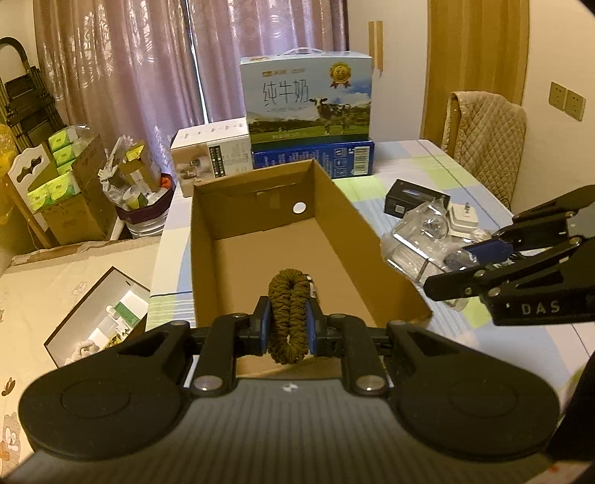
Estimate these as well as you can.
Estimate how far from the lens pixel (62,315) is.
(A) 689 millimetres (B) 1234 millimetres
A
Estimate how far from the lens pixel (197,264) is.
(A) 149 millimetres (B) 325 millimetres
B
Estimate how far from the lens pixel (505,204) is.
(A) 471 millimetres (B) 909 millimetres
B
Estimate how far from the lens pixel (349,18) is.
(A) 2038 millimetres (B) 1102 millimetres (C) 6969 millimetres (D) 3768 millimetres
B
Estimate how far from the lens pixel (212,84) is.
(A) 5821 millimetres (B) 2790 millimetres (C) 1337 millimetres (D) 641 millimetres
C
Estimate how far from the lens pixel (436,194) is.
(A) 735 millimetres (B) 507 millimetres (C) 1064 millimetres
B
